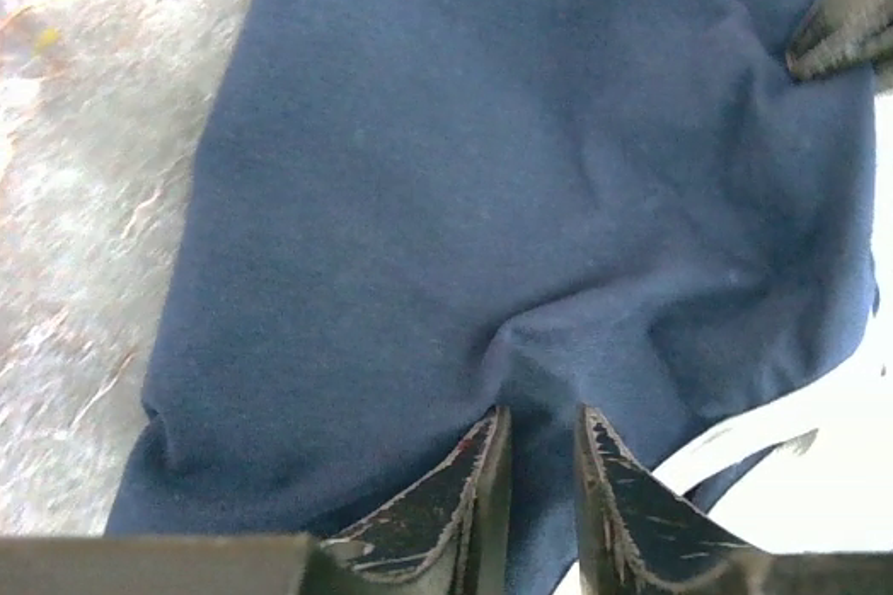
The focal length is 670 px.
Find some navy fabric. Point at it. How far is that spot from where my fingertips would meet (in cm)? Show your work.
Where the fingertips would meet: at (540, 425), depth ≈ 14.9 cm
Navy fabric: at (522, 169), depth ≈ 14.9 cm
Forward = object depth − fingertip depth = 14.9 − 14.9 = 0.0 cm
Right of the fingertips ≈ -0.4 cm
Down from the fingertips ≈ -5.7 cm
Distance = √(forward² + right² + down²) = √(0.0² + (-0.4)² + (-5.7)²) = 5.7 cm
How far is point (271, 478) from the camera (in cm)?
12.8
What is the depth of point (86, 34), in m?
0.123
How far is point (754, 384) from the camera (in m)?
0.150
